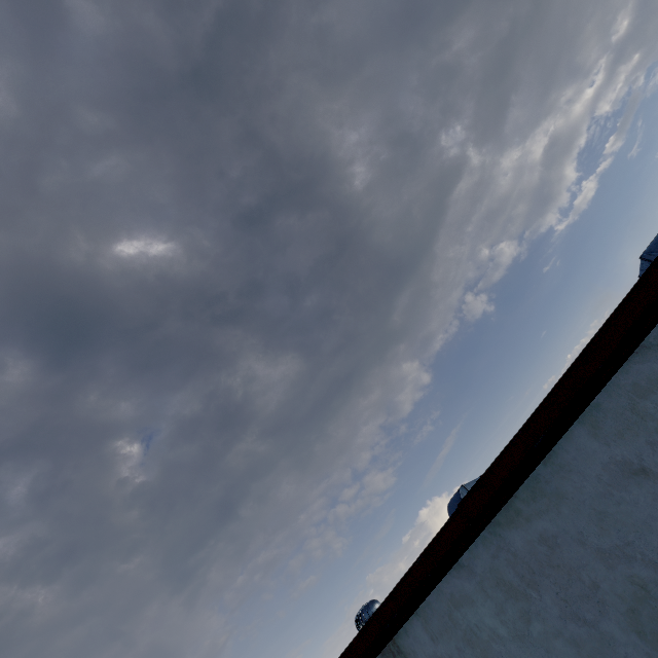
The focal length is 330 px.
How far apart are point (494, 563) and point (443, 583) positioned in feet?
1.91

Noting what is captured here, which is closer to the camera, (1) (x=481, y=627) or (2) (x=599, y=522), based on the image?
(2) (x=599, y=522)

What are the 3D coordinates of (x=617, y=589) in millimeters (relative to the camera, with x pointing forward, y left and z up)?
(2422, -2123, -1919)

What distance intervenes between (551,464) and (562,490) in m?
0.21

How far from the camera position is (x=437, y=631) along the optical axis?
3.19 metres

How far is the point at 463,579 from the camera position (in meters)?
3.11

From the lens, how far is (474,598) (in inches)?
119

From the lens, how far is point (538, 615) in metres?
2.70

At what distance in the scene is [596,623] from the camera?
2.46m

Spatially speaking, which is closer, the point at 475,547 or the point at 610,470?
the point at 610,470

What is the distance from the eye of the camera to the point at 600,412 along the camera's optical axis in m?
2.63

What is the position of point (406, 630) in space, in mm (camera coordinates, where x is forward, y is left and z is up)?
(3385, -799, -3104)

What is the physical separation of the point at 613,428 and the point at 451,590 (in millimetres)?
2110

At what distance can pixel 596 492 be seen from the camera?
8.46 ft

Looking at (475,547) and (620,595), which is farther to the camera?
(475,547)

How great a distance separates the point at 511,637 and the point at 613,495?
4.98ft

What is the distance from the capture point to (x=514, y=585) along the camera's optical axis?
9.31ft

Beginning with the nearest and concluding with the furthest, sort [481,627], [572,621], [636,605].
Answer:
[636,605] → [572,621] → [481,627]

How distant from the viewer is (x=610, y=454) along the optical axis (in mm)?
2561

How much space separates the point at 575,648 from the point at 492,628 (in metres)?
0.61

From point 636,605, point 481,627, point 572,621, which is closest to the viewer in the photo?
point 636,605

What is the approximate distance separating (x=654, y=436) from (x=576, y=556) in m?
1.12

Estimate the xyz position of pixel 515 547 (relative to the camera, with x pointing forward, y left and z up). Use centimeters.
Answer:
(288, -163, -191)
